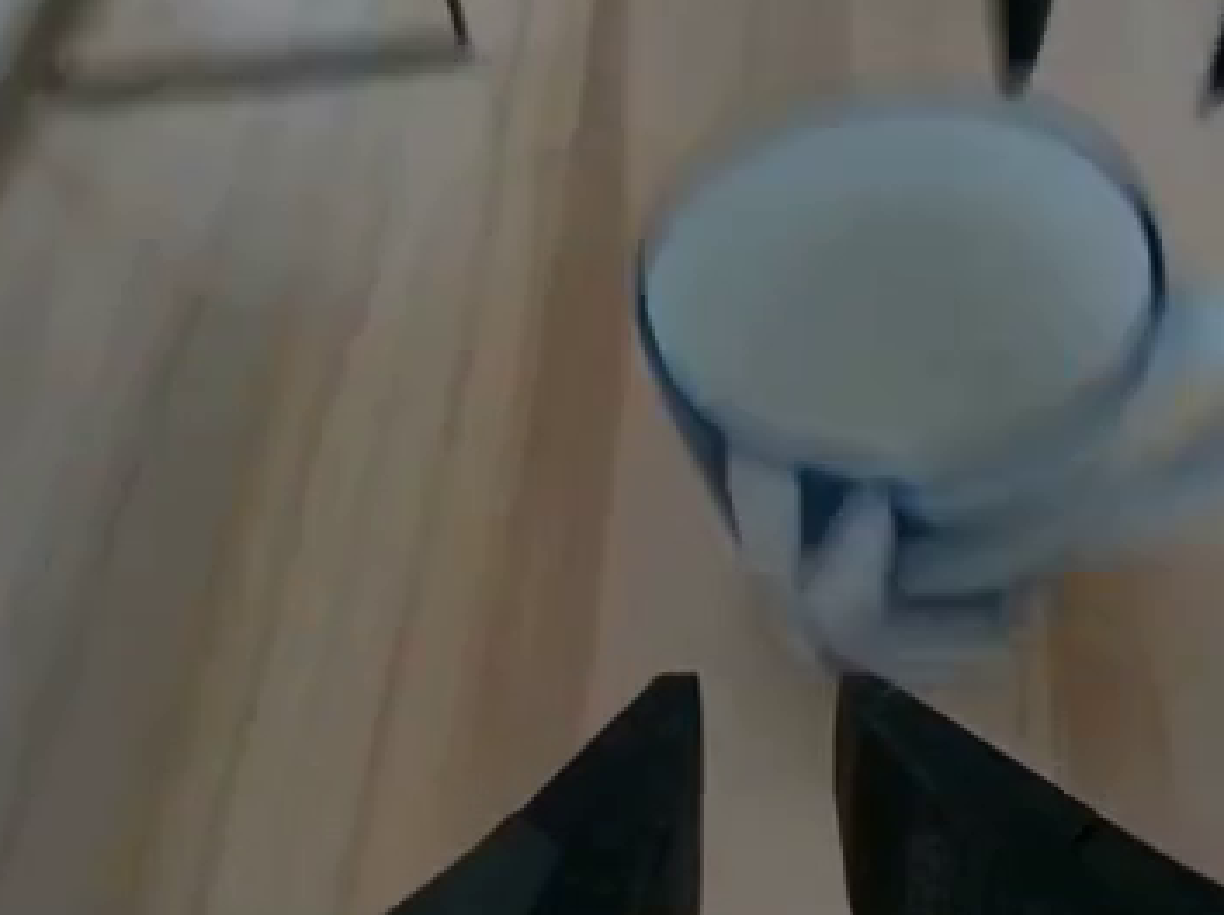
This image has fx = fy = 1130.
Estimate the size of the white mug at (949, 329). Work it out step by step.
True span ≈ 9.4 cm
Endpoints: (805, 117), (1098, 547)
Span in pixels = √((1098 − 805)² + (547 − 117)²) = 520 px
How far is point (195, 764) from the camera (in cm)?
27.5
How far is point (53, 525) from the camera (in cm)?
32.1
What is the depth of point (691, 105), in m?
0.372
